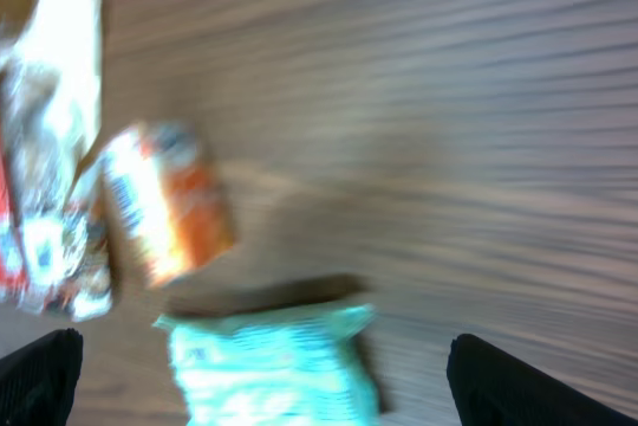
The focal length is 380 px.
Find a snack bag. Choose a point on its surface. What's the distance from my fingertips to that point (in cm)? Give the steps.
Where the fingertips would meet: pixel (266, 352), depth ≈ 9.5 cm
Snack bag: pixel (161, 181), depth ≈ 17.9 cm
Forward = object depth − fingertip depth = 17.9 − 9.5 = 8.4 cm
Right of the fingertips ≈ -4.9 cm
Down from the fingertips ≈ -4.9 cm
Distance = √(forward² + right² + down²) = √(8.4² + (-4.9)² + (-4.9)²) = 10.9 cm
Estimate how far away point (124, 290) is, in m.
0.256
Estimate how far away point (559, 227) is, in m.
0.170
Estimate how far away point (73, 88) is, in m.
0.232
